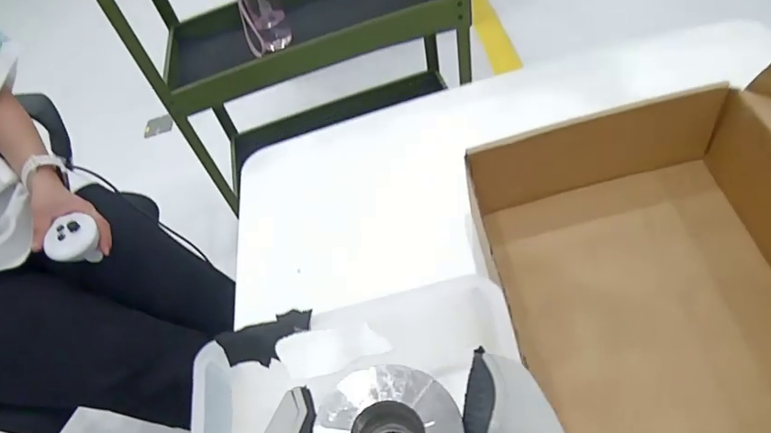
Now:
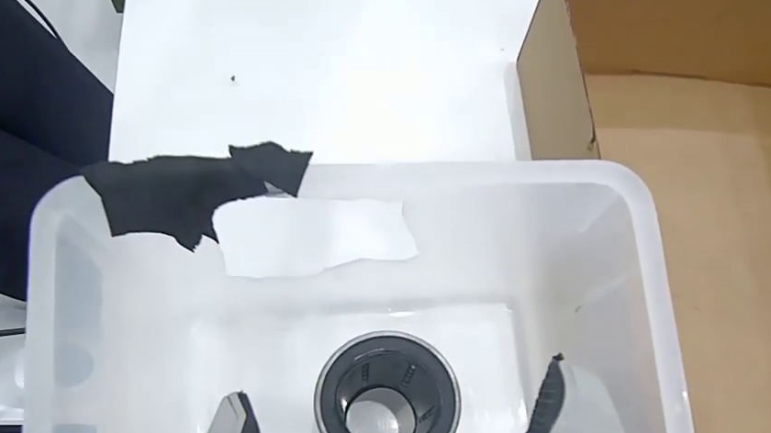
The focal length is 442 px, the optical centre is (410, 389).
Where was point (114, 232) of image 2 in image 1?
[231, 365]
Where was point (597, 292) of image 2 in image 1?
[498, 345]
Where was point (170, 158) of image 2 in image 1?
[250, 326]
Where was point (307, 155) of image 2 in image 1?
[309, 312]
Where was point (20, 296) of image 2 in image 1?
[187, 425]
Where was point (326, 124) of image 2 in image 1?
[353, 281]
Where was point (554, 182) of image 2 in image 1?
[446, 290]
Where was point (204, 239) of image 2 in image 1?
[272, 360]
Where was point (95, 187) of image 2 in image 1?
[221, 344]
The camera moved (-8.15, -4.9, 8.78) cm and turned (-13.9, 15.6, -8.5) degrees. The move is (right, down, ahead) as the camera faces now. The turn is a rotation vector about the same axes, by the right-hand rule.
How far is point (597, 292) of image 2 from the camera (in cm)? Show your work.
Same point in image 1: (498, 345)
Lens distortion: small
Corrected for the turn = (498, 345) rotated by (13.9, -15.6, 8.5) degrees = (392, 239)
Shift in x = 392 − 597 = -205 px
Pixels from centre = 392 − 410 = -18 px
Depth = (focal length × move right − pixels from centre × move ahead) / shift = (442 × (-8.15) − (-18) × 8.78) / (-205) = (-3602.3 − (-158.04)) / (-205) = -3444.26 / (-205) = 16.8 cm
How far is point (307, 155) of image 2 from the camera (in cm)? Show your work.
Same point in image 1: (309, 312)
Lens distortion: small
Corrected for the turn = (309, 312) rotated by (13.9, -15.6, 8.5) degrees = (179, 150)
Shift in x = 179 − 307 = -128 px
Pixels from centre = 179 − 410 = -231 px
Depth = (focal length × move right − pixels from centre × move ahead) / shift = (442 × (-8.15) − (-231) × 8.78) / (-128) = (-3602.3 − (-2028.18)) / (-128) = -1574.12 / (-128) = 12.3 cm
